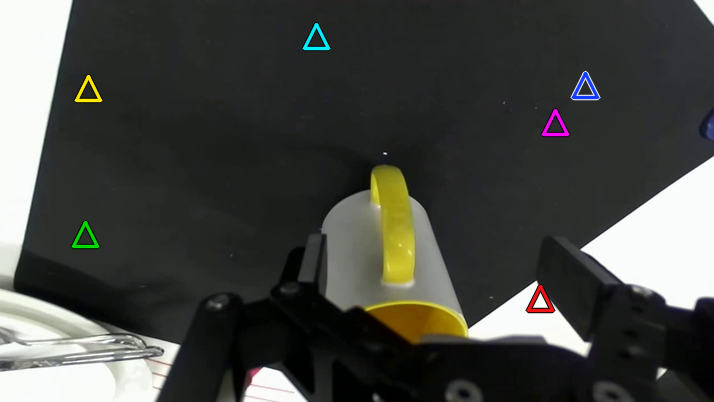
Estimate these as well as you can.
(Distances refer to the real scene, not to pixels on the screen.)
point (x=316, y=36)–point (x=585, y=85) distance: 15.8 centimetres
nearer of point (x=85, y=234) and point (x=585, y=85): Point (x=585, y=85)
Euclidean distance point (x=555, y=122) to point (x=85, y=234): 32.7 centimetres
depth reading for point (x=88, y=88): 21.3 centimetres
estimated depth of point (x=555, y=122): 24.4 centimetres
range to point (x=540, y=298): 36.1 centimetres
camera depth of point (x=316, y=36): 20.2 centimetres
